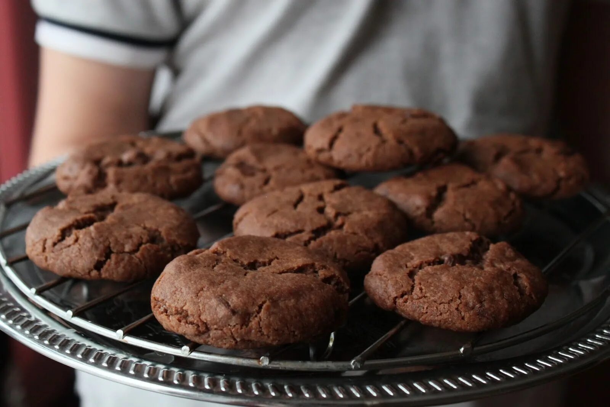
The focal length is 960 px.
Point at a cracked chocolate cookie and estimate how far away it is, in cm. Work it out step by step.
Location: (251, 294)
Opposite edges: (151, 296), (348, 291)
Size in pixels = √((348 - 151)² + (296 - 291)²) = 197 px
Real size ≈ 7.3 cm
Depth = focal length × real size / size in pixels = 960 × 7.3 / 197 = 35.6 cm
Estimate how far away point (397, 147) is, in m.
0.431
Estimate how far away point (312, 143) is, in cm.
44.5
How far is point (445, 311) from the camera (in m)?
0.360
